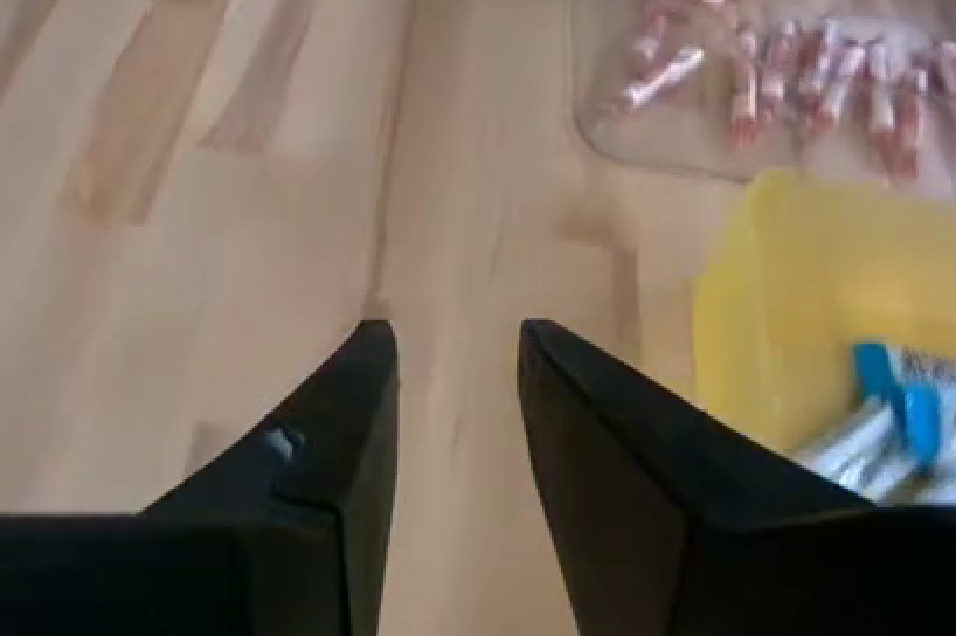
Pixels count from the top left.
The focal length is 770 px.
Q1. Say whether the yellow tray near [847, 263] is left of the gripper.
[A] Yes
[B] No
A1. [B] No

Q2. How far forward, along the gripper's axis, is the yellow tray from the tips of the jaws?
[A] 6.3 centimetres
[B] 11.2 centimetres
[C] 20.1 centimetres
[D] 35.8 centimetres
A2. [C] 20.1 centimetres

